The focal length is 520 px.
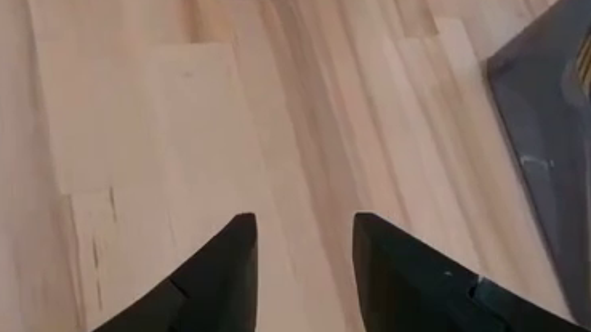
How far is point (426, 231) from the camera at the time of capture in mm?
276

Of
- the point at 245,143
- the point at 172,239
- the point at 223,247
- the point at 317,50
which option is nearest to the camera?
the point at 223,247

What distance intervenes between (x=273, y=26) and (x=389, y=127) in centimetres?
8.4

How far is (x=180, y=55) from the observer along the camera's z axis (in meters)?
0.248

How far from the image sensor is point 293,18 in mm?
283

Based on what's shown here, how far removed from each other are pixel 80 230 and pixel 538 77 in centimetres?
25.1

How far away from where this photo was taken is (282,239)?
9.50 inches

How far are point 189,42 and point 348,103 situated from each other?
0.089 m

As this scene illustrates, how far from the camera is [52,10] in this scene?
0.749 ft

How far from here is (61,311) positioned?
19.5 centimetres

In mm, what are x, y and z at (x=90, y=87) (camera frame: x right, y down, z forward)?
(-91, -35, 225)

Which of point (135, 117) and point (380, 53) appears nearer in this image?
point (135, 117)

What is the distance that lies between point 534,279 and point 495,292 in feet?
0.814

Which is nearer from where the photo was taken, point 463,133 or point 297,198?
point 297,198

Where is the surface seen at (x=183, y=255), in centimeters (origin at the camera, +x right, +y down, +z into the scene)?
(-4.8, 3.8, 22.0)

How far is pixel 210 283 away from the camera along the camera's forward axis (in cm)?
7.3

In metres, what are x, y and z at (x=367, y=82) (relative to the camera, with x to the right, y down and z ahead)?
(0.040, -0.046, 0.290)

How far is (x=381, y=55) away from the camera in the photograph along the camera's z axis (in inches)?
11.81

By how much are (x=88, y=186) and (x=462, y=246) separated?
0.190 m

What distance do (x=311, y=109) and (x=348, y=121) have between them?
0.022 metres

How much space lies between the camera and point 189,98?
24.3 cm

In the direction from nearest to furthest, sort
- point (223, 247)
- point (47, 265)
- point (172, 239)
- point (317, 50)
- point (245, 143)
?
point (223, 247) < point (47, 265) < point (172, 239) < point (245, 143) < point (317, 50)

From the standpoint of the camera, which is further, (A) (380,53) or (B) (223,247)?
(A) (380,53)
